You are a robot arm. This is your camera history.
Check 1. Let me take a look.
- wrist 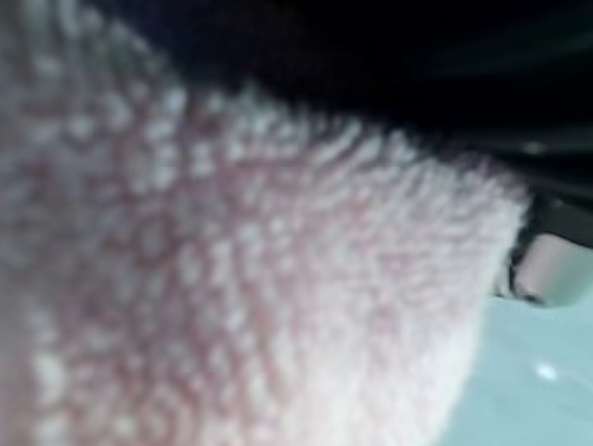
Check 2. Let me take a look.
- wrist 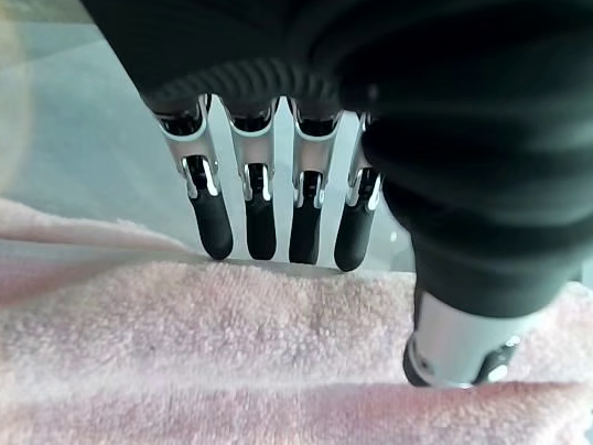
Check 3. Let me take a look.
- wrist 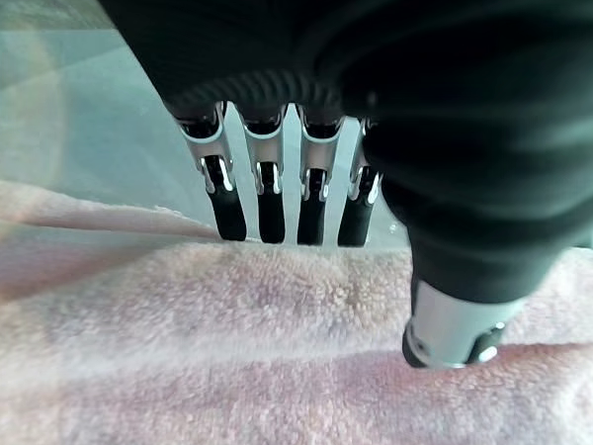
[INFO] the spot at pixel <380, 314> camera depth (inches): 4
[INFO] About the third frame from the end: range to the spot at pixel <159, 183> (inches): 3
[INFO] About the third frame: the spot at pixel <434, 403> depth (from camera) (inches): 4
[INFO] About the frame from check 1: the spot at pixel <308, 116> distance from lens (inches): 3
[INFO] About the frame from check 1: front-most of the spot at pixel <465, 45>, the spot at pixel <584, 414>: spot at pixel <465, 45>
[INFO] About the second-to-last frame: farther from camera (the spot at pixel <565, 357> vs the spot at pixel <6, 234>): spot at pixel <6, 234>
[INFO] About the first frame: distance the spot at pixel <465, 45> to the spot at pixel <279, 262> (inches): 2
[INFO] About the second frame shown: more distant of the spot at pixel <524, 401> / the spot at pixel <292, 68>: spot at pixel <524, 401>
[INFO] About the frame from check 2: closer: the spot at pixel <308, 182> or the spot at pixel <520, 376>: spot at pixel <520, 376>
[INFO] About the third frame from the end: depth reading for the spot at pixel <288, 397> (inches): 4
